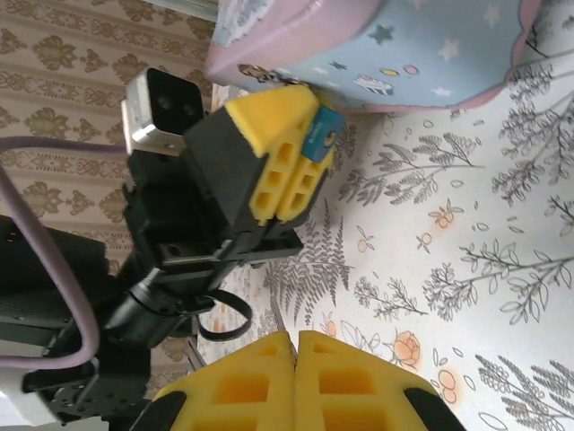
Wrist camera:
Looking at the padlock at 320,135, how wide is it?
1.3 cm
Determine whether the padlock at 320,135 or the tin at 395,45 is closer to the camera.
the tin
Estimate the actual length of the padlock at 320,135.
2.3 cm
